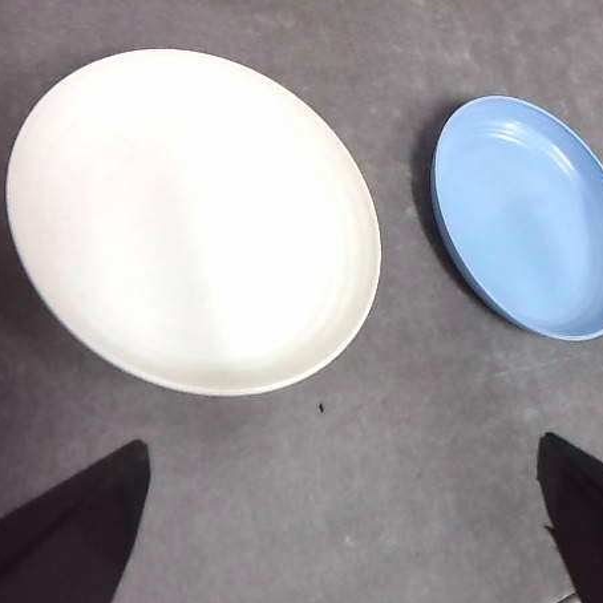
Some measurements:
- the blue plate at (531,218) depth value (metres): 0.483
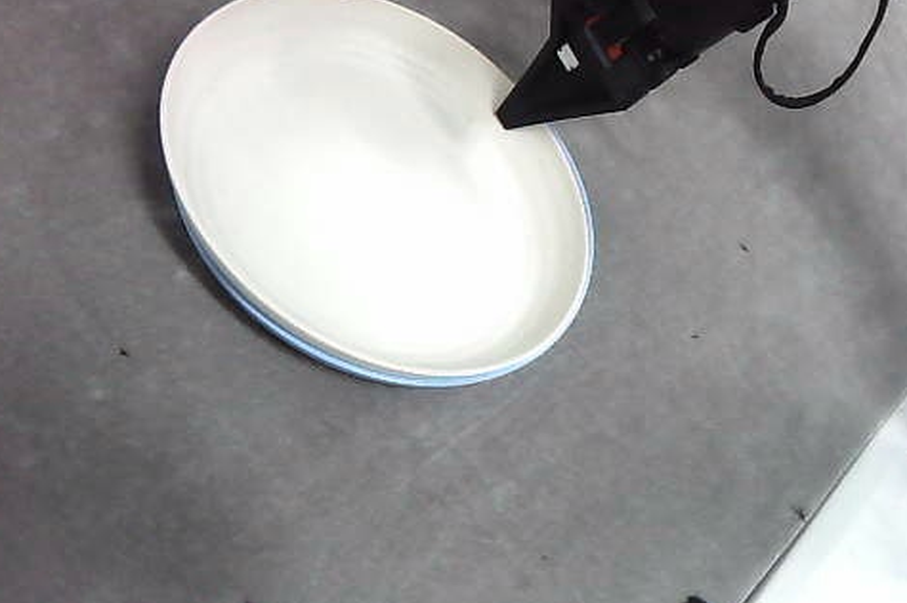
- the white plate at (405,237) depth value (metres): 0.413
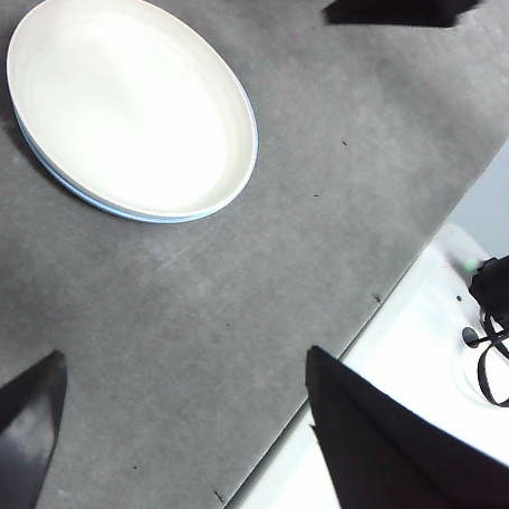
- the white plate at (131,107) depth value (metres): 0.420
